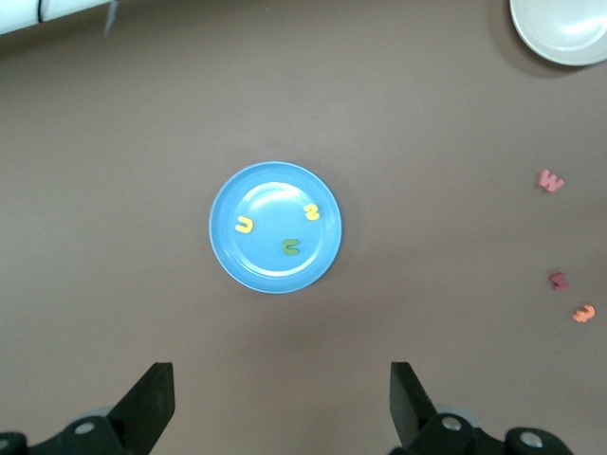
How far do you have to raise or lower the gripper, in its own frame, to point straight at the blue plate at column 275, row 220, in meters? 0.044 up
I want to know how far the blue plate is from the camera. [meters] 0.565
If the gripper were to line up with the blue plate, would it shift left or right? left
